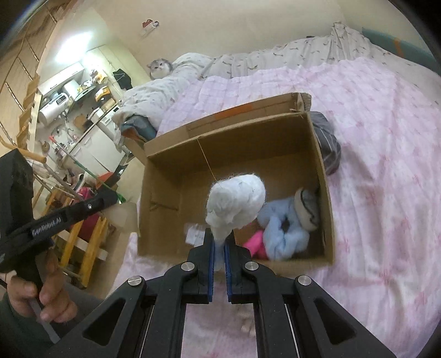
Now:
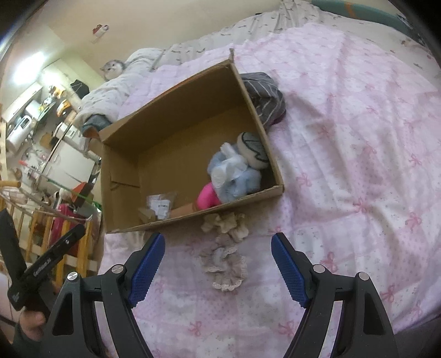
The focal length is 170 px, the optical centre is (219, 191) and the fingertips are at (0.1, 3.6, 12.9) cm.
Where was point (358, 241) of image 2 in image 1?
[374, 310]
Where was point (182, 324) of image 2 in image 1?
[199, 352]
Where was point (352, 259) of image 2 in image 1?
[364, 325]
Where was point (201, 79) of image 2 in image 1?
[272, 122]
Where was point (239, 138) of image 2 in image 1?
[297, 194]
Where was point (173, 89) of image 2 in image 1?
[238, 123]
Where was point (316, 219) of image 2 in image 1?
[345, 284]
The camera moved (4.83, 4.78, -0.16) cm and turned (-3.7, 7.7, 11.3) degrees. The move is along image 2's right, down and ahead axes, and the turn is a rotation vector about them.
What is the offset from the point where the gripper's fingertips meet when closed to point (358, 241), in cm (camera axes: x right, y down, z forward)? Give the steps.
Same point in image 1: (374, 310)
Lens distortion: too large to triangulate
Estimated depth ≈ 14.0 cm
Right of the camera ≈ 16.1 cm
Down from the camera ≈ 5.8 cm
From the fingertips = (right, down, depth) - fingertips = (16.1, 5.8, 14.0) - (0.1, 3.6, 12.9) = (16.0, 2.2, 1.1) cm
Between the fingers? no
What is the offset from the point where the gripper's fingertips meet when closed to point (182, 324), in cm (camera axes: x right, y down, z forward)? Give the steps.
Same point in image 1: (199, 352)
Lens distortion: too large to triangulate
Estimated depth ≈ 19.3 cm
Right of the camera ≈ -5.5 cm
Down from the camera ≈ 20.2 cm
From the fingertips = (right, down, depth) - fingertips = (-5.5, 20.2, 19.3) - (0.1, 3.6, 12.9) = (-5.6, 16.6, 6.4) cm
Between the fingers? no
